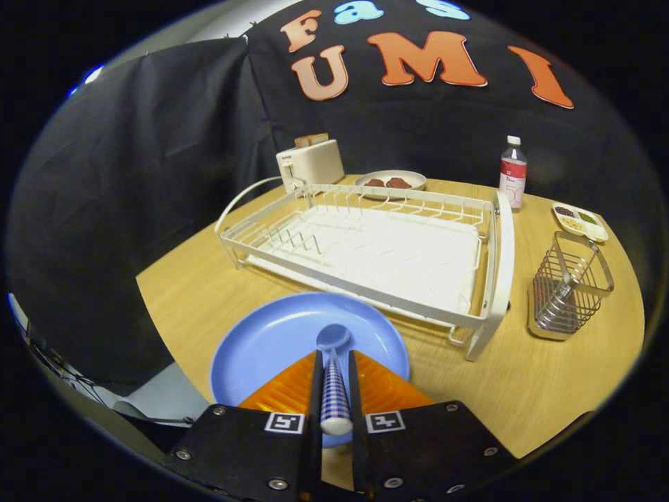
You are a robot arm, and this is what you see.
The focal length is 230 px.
Compare the depth of the white dish rack at (368, 251) and the point at (406, 166). Which is farther? -> That would be the point at (406, 166).
Compare the depth of the plate at (271, 341) and the white toaster at (311, 164). Which is farther? -> That would be the white toaster.
Compare the depth of the point at (451, 110) and the red label at (513, 173). Which is farther? -> That would be the point at (451, 110).
Compare the depth of the point at (393, 318) and the point at (343, 148). Which is farther? -> That would be the point at (343, 148).
Compare the depth of the point at (286, 279) and the point at (482, 157). Which is farther? -> That would be the point at (482, 157).
I need the actual distance from the white toaster at (311, 164) to the white dish rack at (368, 251), not the on-screen one. Measure in centimetres. A rough figure will do. -> Close to 36 centimetres.
The point at (417, 348): less than 40 centimetres from camera? -> Yep.
How far off is the plate at (271, 341) from the red label at (513, 173) (centimetres)? A rough figure will do. -> The distance is about 53 centimetres.
